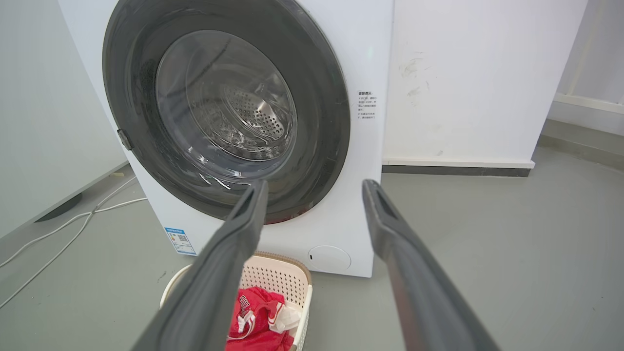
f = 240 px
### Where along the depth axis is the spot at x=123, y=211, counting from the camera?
105.5 centimetres

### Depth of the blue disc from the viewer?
I don't see a blue disc.

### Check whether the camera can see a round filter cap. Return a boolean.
true

